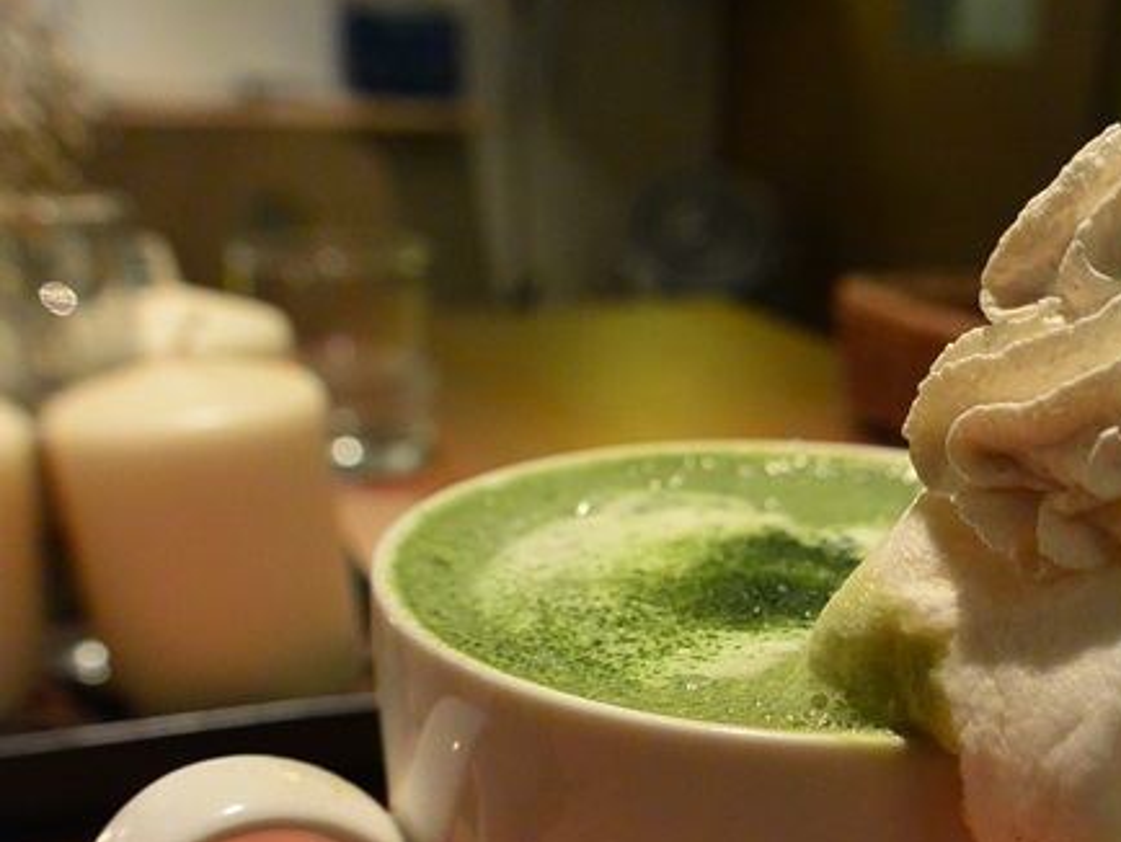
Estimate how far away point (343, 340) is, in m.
0.565
